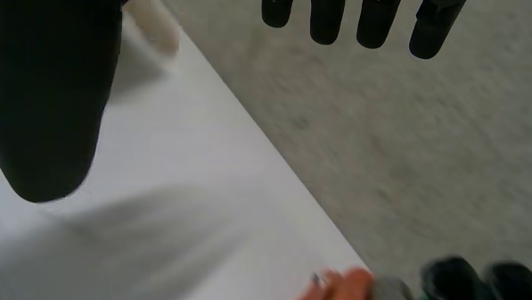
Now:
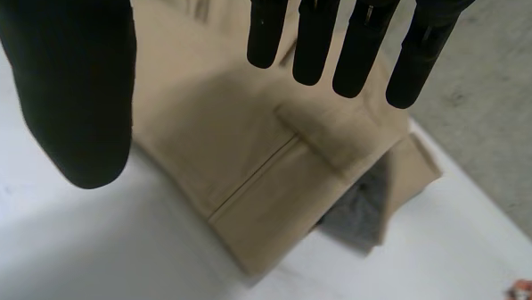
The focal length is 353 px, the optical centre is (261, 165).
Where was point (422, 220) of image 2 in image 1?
[249, 215]
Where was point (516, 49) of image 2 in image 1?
[345, 87]
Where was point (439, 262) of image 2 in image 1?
[255, 249]
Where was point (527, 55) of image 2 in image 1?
[352, 93]
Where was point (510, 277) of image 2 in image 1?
[321, 268]
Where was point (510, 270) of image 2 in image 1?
[323, 264]
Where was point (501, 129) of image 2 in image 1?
[333, 151]
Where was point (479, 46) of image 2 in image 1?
[320, 81]
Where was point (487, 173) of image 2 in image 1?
[323, 188]
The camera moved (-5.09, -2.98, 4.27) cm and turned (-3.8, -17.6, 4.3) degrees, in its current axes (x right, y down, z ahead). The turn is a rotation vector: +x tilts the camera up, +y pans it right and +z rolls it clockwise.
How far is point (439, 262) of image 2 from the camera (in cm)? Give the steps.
In image 1: (255, 249)
Lens distortion: small
Corrected for the turn = (255, 249) rotated by (3.8, 17.6, -4.3) degrees = (371, 224)
Parallax in x = 371 - 439 = -68 px
Pixels from centre = 371 - 261 = 110 px
Depth = (focal length · move right - pixels from centre · move ahead) / parallax = (353 · (-5.09) - 110 · 4.27) / (-68) = (-1796.77 - 469.7) / (-68) = -2266.47 / (-68) = 33.3 cm
